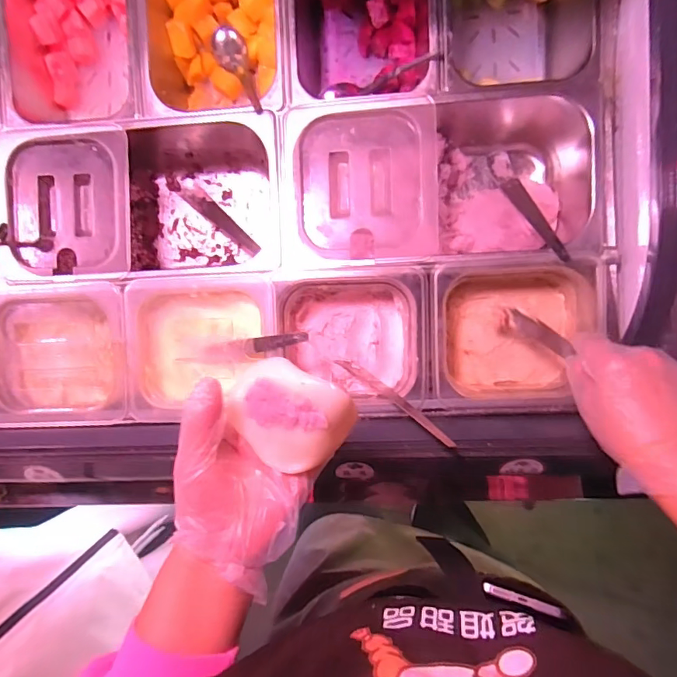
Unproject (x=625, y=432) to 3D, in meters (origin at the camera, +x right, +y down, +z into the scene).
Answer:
(0.215, 0.071, 0.362)

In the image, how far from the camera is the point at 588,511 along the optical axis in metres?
1.388

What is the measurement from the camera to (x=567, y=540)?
4.623 feet

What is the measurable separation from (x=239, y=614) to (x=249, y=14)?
0.657 meters

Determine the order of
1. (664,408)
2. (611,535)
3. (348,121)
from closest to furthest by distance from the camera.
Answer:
(664,408) < (348,121) < (611,535)

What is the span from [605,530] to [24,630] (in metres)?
1.425

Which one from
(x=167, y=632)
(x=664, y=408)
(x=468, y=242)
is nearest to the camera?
(x=167, y=632)

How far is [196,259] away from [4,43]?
31.5 cm

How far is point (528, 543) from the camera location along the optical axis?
4.711ft

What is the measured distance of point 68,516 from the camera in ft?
2.741

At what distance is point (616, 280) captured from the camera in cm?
51.6

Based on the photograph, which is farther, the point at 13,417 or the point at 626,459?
the point at 13,417

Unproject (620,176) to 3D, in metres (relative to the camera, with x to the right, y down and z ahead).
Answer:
(0.292, -0.167, 0.517)

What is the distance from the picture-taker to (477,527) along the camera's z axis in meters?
1.152

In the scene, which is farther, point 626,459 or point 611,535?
point 611,535

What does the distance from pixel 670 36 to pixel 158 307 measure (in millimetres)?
555

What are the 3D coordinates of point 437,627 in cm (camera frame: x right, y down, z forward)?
(5.9, 17.5, 28.0)

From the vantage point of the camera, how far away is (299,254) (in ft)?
1.727

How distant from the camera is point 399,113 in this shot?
521 millimetres

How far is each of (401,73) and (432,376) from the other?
34.7 cm

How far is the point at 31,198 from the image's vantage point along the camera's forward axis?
56.3 centimetres

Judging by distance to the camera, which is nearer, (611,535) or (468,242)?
(468,242)

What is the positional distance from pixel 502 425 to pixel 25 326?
1.879 ft
